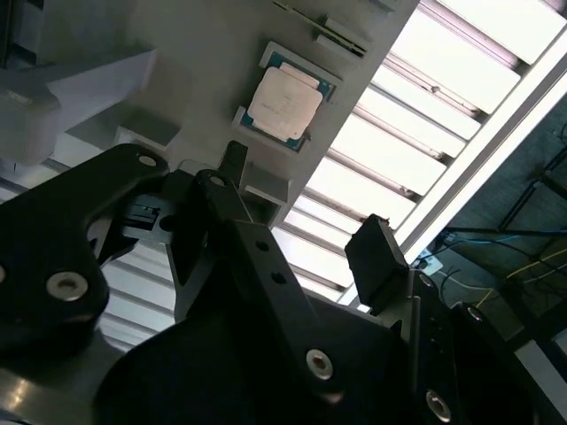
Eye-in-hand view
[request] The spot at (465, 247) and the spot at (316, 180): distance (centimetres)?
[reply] ~120.8 centimetres
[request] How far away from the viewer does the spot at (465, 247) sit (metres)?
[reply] ~1.298 metres
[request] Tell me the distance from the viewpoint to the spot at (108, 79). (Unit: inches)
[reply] ~7.5 inches
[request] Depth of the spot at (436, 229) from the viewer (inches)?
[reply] ~12.4 inches
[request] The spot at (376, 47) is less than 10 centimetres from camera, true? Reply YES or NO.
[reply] NO
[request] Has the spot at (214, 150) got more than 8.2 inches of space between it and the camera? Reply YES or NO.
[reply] YES
